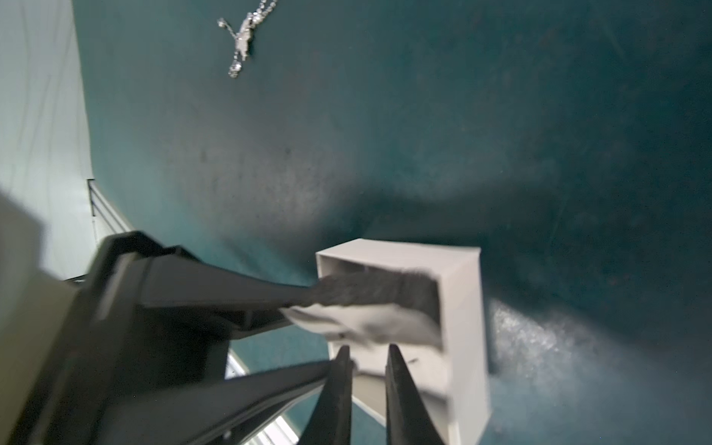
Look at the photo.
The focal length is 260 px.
the surface at (532, 241) observed depth	10.3 cm
the surface at (475, 142) observed depth	10.8 cm
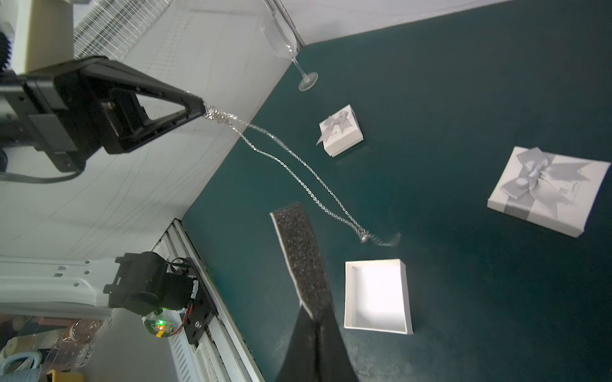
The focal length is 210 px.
the surface at (302, 192) observed depth	44.6 cm
the surface at (210, 242) observed depth	53.1 cm
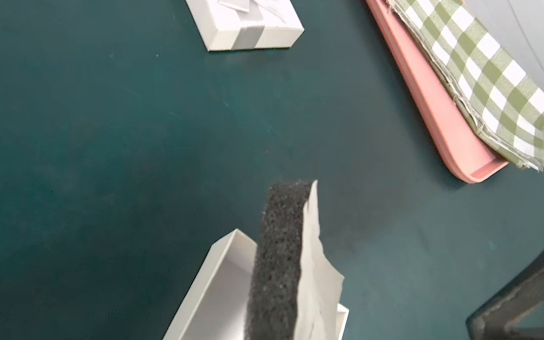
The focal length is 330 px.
the surface at (55, 306) observed depth	13.0 cm
the surface at (285, 8) observed depth	24.1 cm
